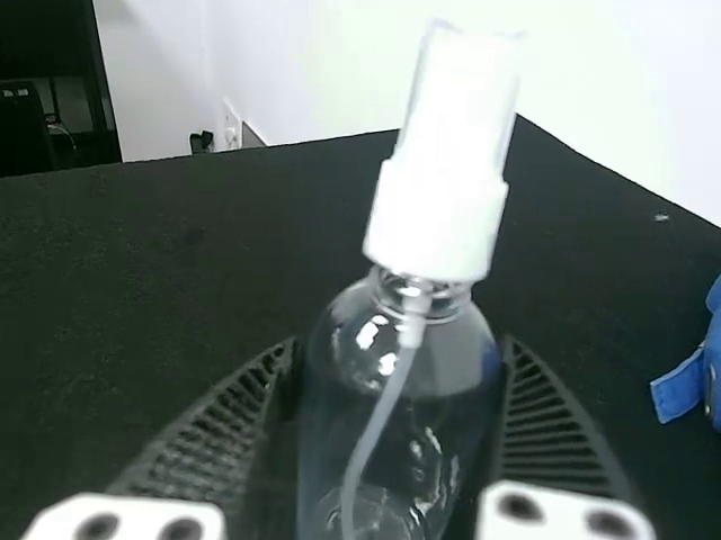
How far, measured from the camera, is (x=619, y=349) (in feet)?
0.78

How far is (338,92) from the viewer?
2.523ft

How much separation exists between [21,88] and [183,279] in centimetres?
134.6

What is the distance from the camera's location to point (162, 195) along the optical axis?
0.31 metres

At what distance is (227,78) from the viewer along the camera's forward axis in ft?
4.04

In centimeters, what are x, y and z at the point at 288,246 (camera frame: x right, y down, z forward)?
(-3.6, -0.9, 28.4)

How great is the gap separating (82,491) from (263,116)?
99.1cm

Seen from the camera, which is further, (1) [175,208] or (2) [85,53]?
(2) [85,53]

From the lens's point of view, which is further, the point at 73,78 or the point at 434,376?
the point at 73,78

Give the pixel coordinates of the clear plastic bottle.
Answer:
[394, 451]

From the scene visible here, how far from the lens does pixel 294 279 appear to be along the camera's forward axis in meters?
0.26

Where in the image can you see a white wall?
(283,57)

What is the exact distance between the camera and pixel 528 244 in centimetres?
30.3

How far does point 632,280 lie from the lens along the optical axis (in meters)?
0.28

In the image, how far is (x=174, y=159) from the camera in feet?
1.16

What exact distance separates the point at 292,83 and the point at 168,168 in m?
0.62

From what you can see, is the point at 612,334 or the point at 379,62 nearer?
the point at 612,334

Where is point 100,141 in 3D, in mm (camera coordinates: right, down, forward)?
(-730, -356, 1488)

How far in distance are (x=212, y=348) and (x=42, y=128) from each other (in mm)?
1417
